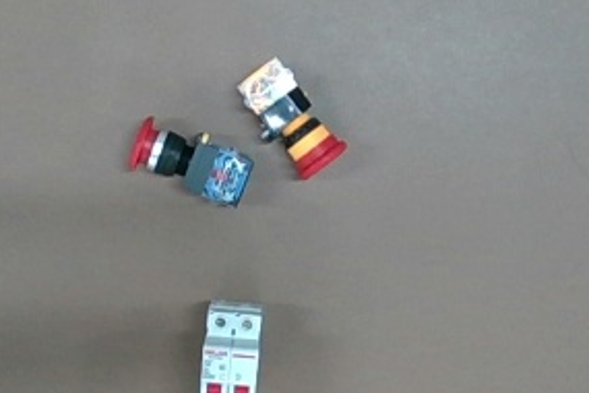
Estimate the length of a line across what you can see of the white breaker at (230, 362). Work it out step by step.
Real size ≈ 3.5 cm
Opposite edges: (202, 360), (258, 365)
Apparent size = √((258 − 202)² + (365 − 360)²) = 56 px
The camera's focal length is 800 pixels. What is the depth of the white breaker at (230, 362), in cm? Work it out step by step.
Depth = focal length × real size ÷ apparent size = 800 × 3.5 ÷ 56 = 50.0 cm
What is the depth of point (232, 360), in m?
0.507
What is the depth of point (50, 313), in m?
0.566
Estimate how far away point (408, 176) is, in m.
0.550
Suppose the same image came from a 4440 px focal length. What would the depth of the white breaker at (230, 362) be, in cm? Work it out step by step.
Depth = focal length × real size ÷ apparent size = 4440 × 3.5 ÷ 56 = 277.5 cm
